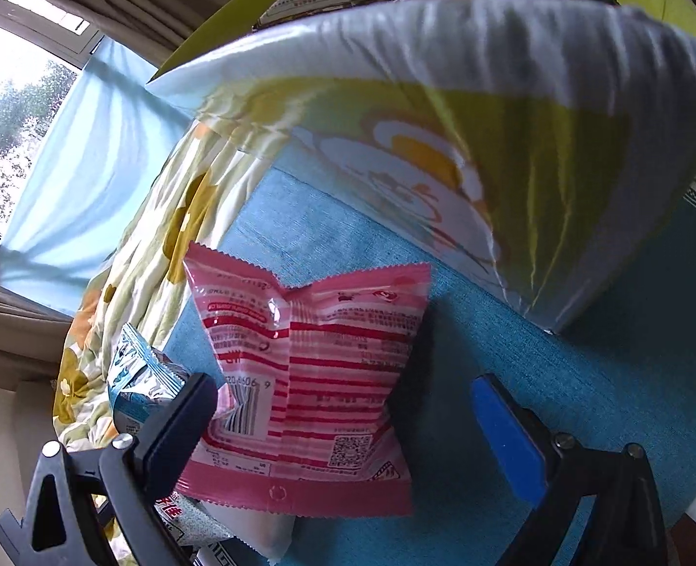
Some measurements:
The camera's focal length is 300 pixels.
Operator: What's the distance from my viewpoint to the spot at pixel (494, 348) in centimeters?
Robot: roughly 13.0 cm
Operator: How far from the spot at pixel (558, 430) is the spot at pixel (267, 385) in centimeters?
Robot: roughly 13.2 cm
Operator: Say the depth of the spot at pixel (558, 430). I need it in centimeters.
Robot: roughly 10.1 cm
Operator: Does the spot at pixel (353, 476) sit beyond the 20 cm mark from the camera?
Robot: nope
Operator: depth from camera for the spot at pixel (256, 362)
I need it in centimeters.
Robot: roughly 10.4 cm
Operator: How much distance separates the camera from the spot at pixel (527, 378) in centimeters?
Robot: roughly 11.7 cm
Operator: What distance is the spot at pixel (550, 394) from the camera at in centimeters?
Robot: roughly 10.9 cm
